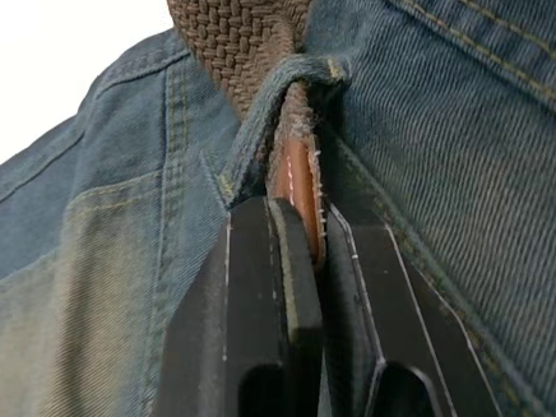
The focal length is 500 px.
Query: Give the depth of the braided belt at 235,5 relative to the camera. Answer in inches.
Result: ~5.9 inches
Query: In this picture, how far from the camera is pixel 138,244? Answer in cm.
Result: ~16.7 centimeters
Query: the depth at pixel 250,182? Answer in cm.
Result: ~11.7 centimeters
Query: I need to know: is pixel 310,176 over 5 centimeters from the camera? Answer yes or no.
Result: yes
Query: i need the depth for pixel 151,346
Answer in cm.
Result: ~14.9 centimeters
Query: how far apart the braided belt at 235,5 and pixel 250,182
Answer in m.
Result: ~0.064 meters
